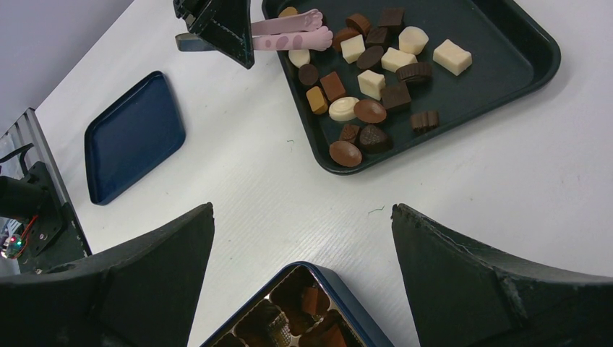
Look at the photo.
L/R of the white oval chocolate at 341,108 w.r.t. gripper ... right
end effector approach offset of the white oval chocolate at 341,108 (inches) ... 7.7
